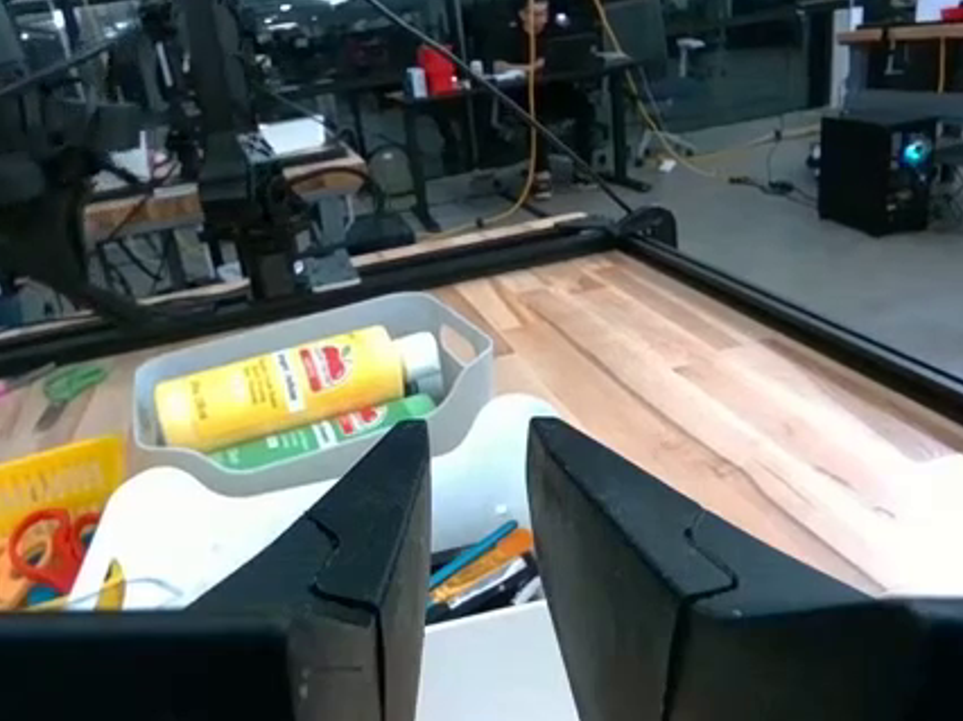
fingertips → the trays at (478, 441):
23.6 cm
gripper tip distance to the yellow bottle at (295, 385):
30.8 cm
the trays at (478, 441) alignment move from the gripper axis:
right 1.5 cm / down 10.9 cm
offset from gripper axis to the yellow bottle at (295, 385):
left 8.1 cm / down 11.0 cm
